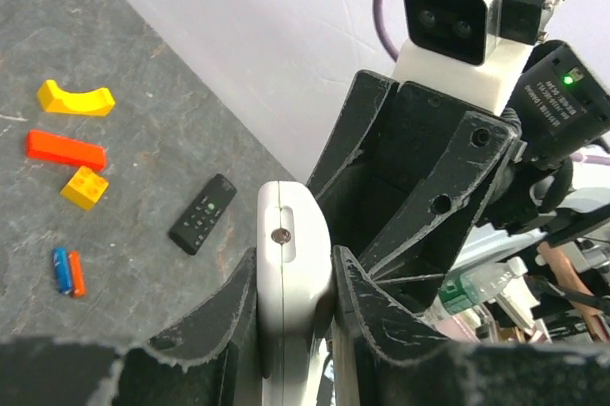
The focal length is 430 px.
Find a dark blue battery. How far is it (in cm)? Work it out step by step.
Location: (59, 254)
Endpoints: (57, 247), (67, 293)
Apparent size = sqrt((67 - 57)^2 + (293 - 247)^2) = 47 px
Actual size: about 4.3 cm
Depth = focal length * actual size / apparent size = 430 * 4.3 / 47 = 39.3 cm
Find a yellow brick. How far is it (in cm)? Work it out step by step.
Location: (85, 187)
Endpoints: (71, 178), (99, 198)
Apparent size = sqrt((99 - 71)^2 + (198 - 178)^2) = 34 px
Actual size: about 3.2 cm
Depth = focal length * actual size / apparent size = 430 * 3.2 / 34 = 40.5 cm
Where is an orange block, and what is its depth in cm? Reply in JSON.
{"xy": [50, 147], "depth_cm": 43.2}
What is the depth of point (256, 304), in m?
0.10
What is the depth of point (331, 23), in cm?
70.1
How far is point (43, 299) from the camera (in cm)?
36.4
